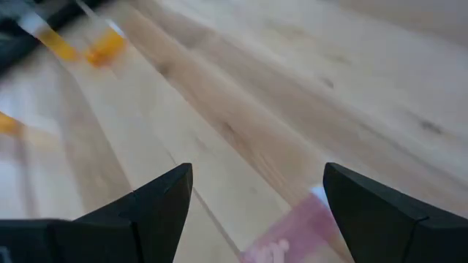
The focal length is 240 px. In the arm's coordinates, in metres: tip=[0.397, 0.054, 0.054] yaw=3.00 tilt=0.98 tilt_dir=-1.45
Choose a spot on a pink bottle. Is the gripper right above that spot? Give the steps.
Pink bottle: at (293, 233)
Where the gripper would land: (286, 206)
Offset right in the picture: about 0.002 m
Offset up in the picture: about -0.017 m
Picture right, in the arm's axes = (cos(yaw), sin(yaw)) = (cos(3.00), sin(3.00)) = (-0.990, 0.141)
Picture up, in the arm's axes = (-sin(yaw), cos(yaw)) = (-0.141, -0.990)
Move = offset right * picture right + offset up * picture up = 0.002 * (-0.990, 0.141) + (-0.017) * (-0.141, -0.990) = (0.000, 0.017) m
New position = tip + move = (0.397, 0.054) + (0.000, 0.017) = (0.397, 0.071) m
Distance to move = sqrt(0.000^2 + 0.017^2) = 0.017 m
Lined up (within 0.02 m)? 0.017 < 0.02, so yes
